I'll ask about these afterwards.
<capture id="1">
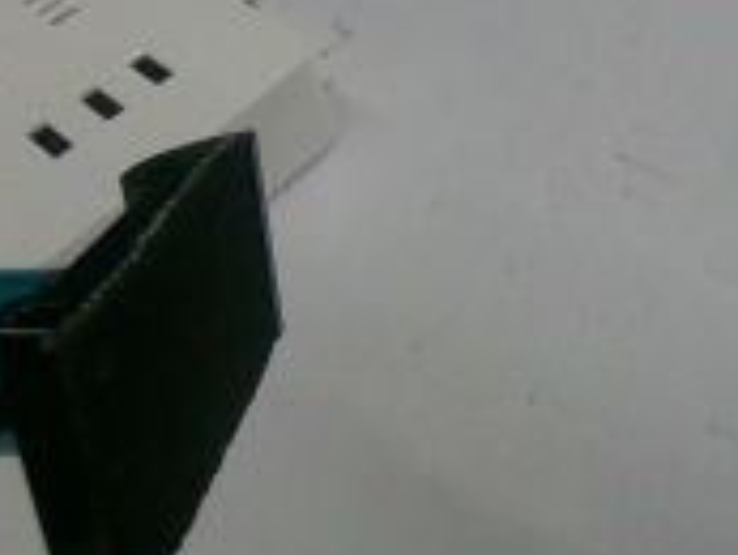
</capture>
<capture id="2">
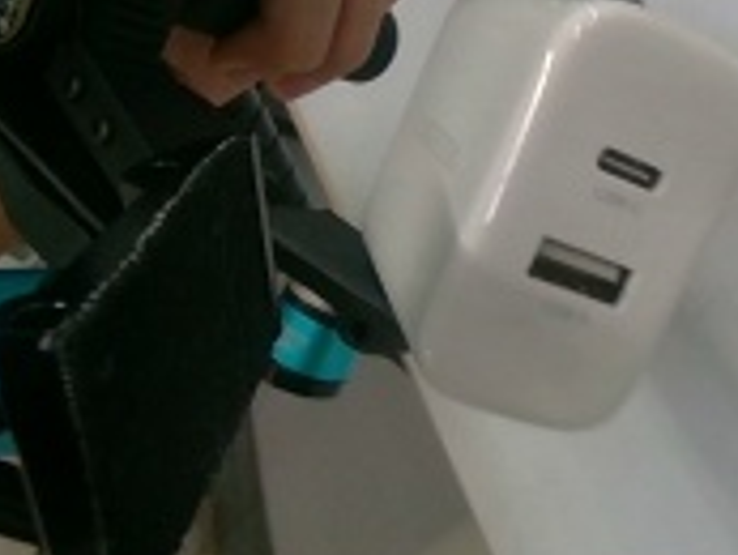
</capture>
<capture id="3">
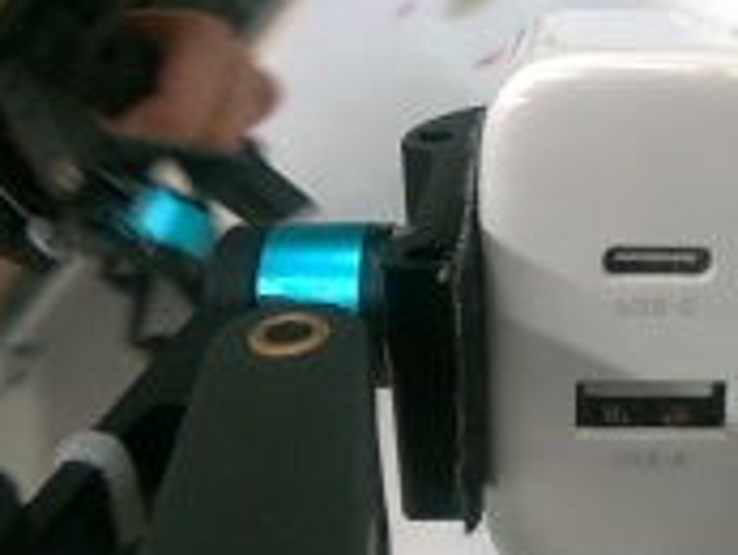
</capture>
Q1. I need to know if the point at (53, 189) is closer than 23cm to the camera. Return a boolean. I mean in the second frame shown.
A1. true

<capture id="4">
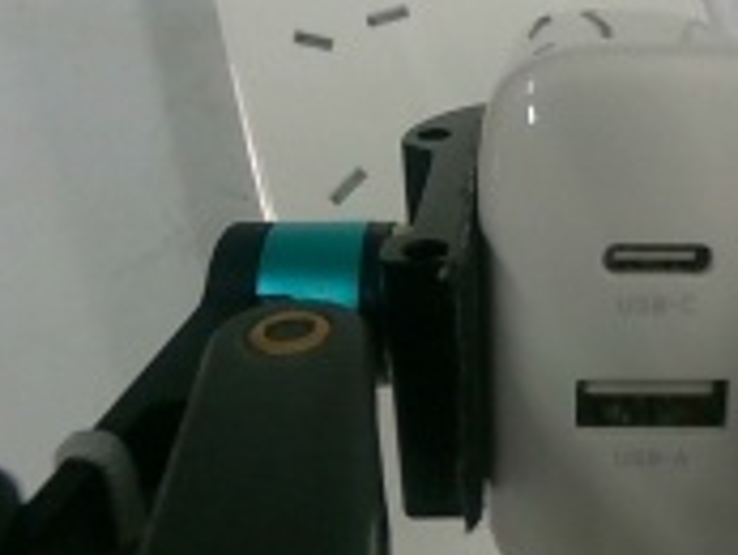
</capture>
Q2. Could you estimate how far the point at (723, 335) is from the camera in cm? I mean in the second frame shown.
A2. roughly 24.0cm

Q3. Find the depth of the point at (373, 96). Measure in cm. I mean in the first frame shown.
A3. roughly 25.5cm

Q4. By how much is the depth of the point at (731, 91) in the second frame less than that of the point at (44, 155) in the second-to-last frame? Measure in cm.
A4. 11.4cm

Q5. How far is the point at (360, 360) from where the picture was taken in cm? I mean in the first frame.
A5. roughly 20.9cm

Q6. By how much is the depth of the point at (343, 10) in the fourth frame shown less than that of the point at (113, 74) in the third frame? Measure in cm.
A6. 9.3cm

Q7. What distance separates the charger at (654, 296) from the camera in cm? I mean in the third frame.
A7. roughly 9.0cm

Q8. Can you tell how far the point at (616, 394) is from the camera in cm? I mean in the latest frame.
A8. roughly 9.2cm

